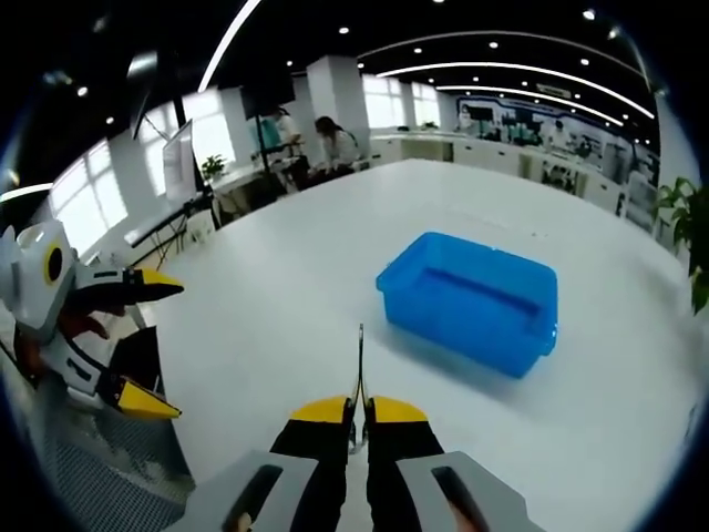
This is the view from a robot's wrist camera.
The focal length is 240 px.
Prompt: Distance from the blue container at x=472, y=295 to the surface at x=259, y=397?
A. 0.249 metres
B. 0.134 metres
Response: A. 0.249 metres

Prompt: Measure the straight-line distance from the surface at x=269, y=429 to the surface at x=451, y=103.
A. 12.108 metres
B. 4.073 metres
C. 7.022 metres
Response: C. 7.022 metres

Prompt: is the blue container at x=472, y=295 further away than 0.34 metres from cam
A. No
B. Yes
Response: A. No

